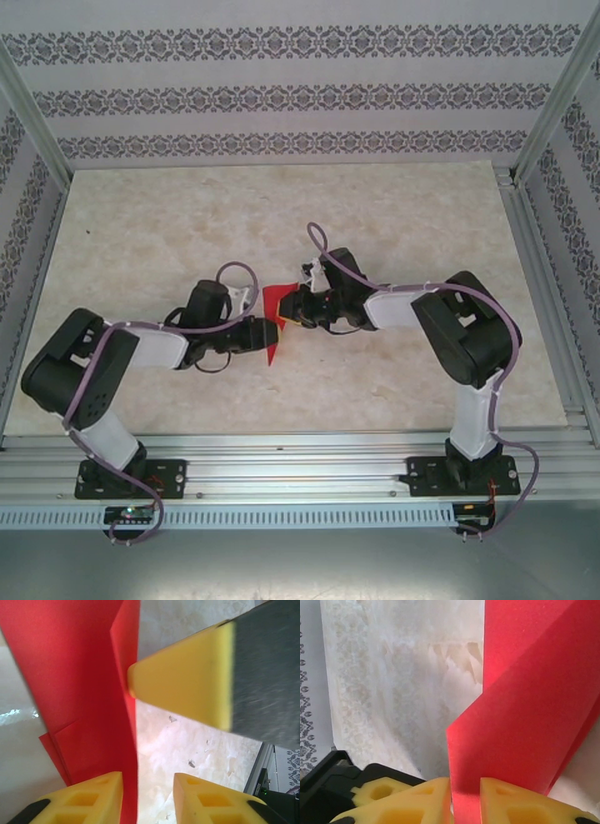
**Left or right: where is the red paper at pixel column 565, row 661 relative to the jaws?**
right

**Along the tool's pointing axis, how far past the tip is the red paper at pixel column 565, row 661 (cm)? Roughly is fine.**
1

